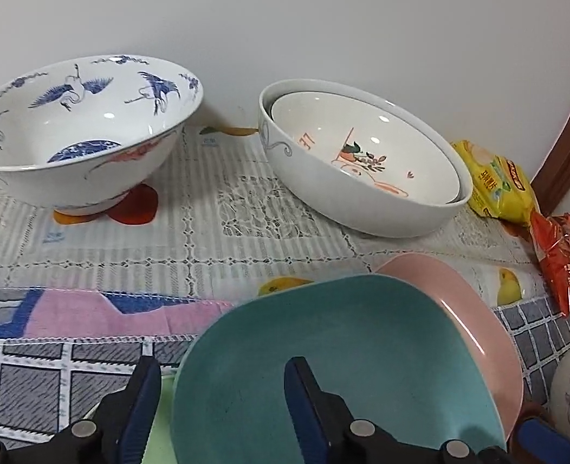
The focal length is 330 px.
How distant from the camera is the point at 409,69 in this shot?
349mm

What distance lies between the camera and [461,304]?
0.22 m

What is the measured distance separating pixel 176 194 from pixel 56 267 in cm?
11.1

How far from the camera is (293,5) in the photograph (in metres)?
0.27

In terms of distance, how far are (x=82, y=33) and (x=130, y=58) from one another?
5.9 centimetres

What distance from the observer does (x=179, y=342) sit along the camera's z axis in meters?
0.16

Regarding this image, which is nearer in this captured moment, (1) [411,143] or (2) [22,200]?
(2) [22,200]

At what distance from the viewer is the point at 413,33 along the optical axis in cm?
31.5

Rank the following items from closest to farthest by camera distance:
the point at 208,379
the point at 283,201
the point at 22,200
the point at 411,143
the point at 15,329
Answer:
the point at 208,379 < the point at 15,329 < the point at 22,200 < the point at 283,201 < the point at 411,143

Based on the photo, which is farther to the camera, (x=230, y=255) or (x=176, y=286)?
(x=230, y=255)

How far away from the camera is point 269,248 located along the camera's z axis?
0.23m

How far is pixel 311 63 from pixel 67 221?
278 mm

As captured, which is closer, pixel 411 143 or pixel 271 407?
pixel 271 407

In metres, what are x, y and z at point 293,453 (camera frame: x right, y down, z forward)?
(0.007, 0.086, 0.111)

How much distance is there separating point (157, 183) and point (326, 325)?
0.19 meters

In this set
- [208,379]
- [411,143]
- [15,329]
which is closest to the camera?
[208,379]

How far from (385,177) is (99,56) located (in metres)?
0.29

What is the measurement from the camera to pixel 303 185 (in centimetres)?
23.1

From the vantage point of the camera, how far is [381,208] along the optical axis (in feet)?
0.70

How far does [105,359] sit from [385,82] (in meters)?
0.39

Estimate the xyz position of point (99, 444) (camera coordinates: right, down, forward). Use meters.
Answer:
(-0.043, 0.050, 0.059)

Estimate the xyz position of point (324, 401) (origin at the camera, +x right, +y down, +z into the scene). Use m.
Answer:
(0.012, 0.046, 0.084)

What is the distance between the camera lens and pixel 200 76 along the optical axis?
0.30m
